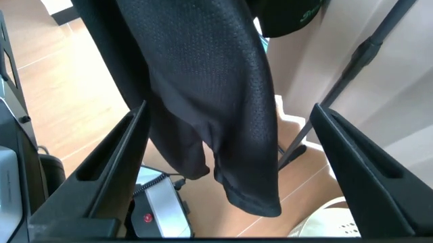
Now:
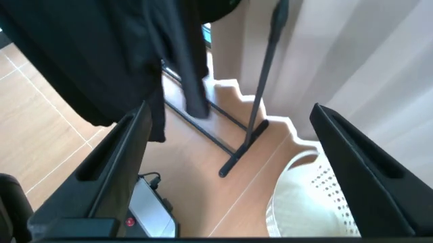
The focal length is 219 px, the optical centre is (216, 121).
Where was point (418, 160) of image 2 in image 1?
out of view
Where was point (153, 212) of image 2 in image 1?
[170, 212]
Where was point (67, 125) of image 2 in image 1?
[109, 105]
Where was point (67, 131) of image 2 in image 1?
[108, 110]
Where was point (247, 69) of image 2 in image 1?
[297, 89]
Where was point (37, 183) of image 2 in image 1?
[72, 154]
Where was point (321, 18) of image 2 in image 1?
[404, 56]
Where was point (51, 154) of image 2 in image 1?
[89, 129]
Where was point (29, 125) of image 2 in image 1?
[76, 98]
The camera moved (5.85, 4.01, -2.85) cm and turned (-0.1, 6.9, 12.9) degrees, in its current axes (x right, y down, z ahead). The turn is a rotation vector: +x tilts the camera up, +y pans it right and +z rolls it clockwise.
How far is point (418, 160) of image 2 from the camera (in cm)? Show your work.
In image 1: out of view, so can't triangulate
Estimated depth: about 78.8 cm
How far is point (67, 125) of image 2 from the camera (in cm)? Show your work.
In image 1: (109, 105)
Lens distortion: small
With the camera's turn undone = (109, 105) rotated by (0.1, -6.9, -12.9) degrees = (73, 133)
Disparity in y = 133 - 125 = 8 px, too small to triangulate
Estimated depth: about 123.2 cm
